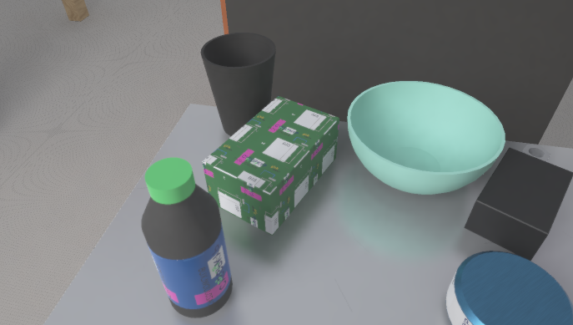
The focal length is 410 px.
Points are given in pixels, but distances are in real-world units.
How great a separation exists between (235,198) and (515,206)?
0.834 feet

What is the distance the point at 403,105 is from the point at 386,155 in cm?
6.6

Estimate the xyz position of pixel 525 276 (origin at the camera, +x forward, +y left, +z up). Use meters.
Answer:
(0.326, -0.187, -0.089)

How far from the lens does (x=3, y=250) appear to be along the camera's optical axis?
131.7cm

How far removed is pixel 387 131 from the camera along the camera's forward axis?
1.614 feet

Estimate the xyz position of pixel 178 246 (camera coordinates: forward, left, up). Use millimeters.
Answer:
(274, 71, -55)

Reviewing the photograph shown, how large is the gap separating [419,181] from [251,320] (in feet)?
0.625

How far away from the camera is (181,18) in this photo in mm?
2579

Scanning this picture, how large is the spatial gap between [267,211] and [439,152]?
22.4cm

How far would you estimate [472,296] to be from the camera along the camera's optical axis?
0.314 metres

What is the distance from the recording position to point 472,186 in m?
0.445

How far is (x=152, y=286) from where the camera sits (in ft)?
1.186

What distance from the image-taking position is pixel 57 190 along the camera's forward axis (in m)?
1.504

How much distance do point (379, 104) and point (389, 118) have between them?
2.3 centimetres

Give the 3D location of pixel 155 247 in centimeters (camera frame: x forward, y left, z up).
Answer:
(28.0, 8.9, -5.8)

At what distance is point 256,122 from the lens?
43.3cm

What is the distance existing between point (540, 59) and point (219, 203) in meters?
0.541

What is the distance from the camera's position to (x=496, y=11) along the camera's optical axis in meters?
0.597
